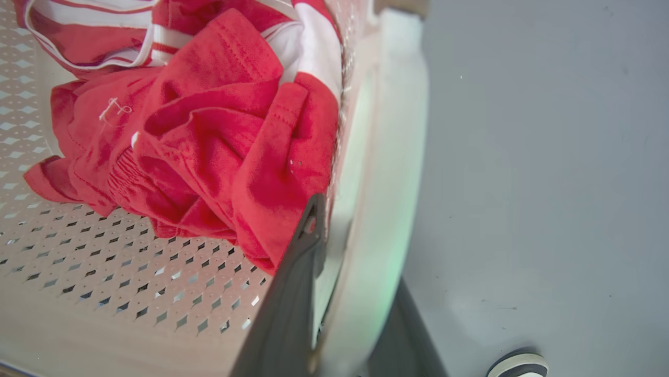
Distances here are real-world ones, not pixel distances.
Tell me the distance between point (72, 101) and point (80, 65). Reply in plain English.
Answer:
3.9 centimetres
What's the depth to point (68, 138)? Reply in plain English.
Answer:
Approximately 20.6 centimetres.
Please tell me the depth of point (45, 230) as seen from the camera. Reply in plain English.
Answer:
19.9 centimetres, roughly.
From the camera, how far is point (67, 173)? Reply in plain English.
Answer:
About 20.9 centimetres from the camera.
Give the depth of point (104, 124) relative to the camera. Reply in plain English.
Answer:
Looks like 18.6 centimetres.
In this picture, how far from the camera is point (80, 65)? Reply in plain English.
Answer:
19.0 centimetres.
